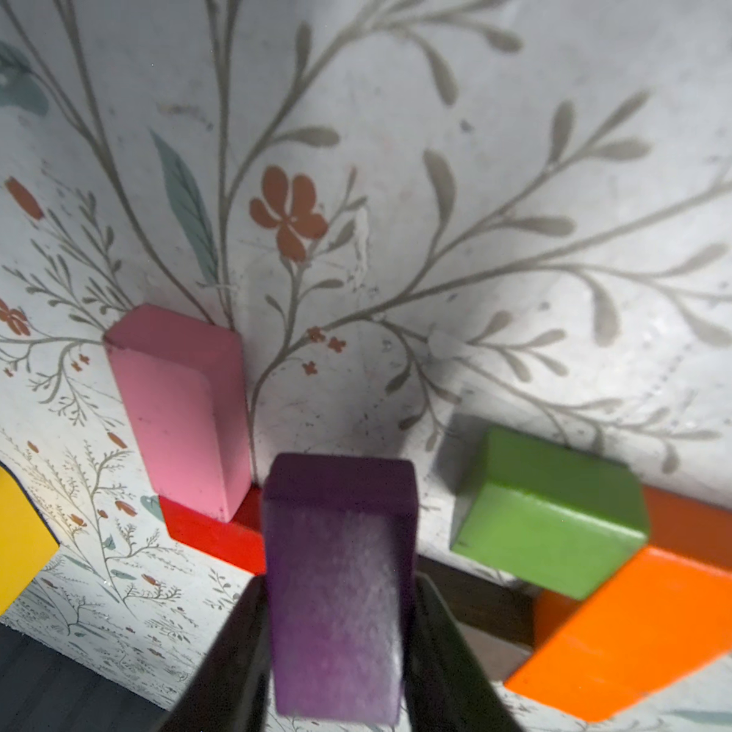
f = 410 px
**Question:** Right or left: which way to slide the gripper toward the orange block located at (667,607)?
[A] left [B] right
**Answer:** [B] right

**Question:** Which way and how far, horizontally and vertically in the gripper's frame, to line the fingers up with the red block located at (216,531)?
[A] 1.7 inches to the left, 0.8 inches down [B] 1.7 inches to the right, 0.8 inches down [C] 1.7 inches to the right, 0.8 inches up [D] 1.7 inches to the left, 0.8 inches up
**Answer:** [A] 1.7 inches to the left, 0.8 inches down

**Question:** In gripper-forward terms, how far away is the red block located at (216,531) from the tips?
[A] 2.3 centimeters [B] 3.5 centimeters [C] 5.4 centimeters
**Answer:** [B] 3.5 centimeters

